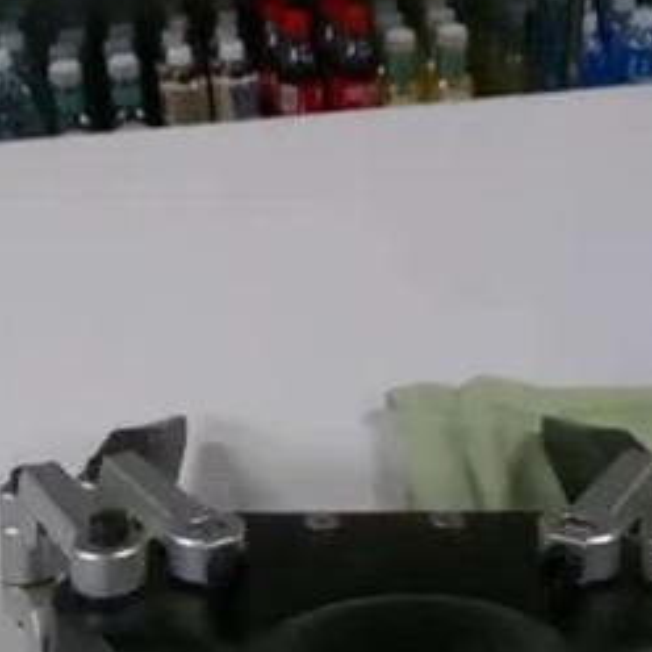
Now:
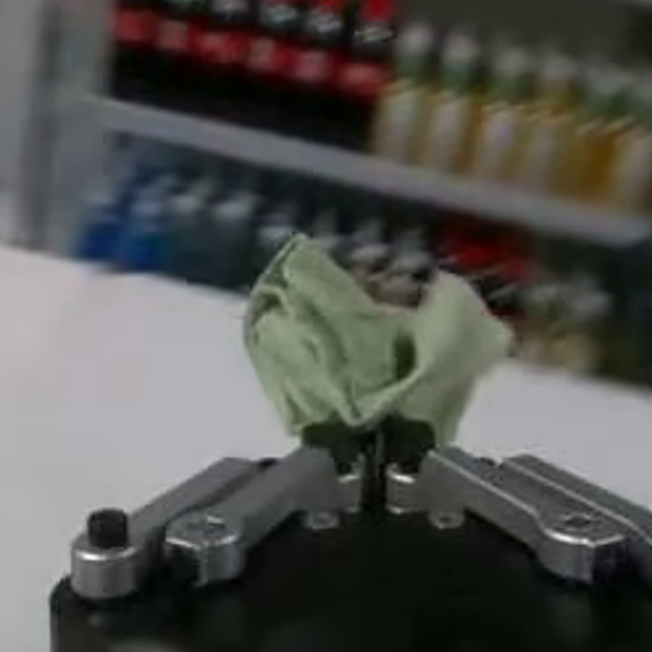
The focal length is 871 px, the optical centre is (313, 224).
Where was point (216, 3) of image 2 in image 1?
out of view
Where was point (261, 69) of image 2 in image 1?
out of view
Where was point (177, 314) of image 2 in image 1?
out of view
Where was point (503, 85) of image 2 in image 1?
out of view
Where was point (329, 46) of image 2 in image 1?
out of view
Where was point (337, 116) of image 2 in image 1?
out of view
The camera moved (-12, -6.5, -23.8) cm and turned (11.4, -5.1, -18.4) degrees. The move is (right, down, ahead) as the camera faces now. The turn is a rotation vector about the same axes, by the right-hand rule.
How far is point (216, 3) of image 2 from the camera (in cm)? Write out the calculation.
In image 1: out of view, so can't triangulate
Estimated depth ≈ 128.5 cm
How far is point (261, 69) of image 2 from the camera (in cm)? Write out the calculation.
In image 1: out of view, so can't triangulate
Estimated depth ≈ 130.1 cm
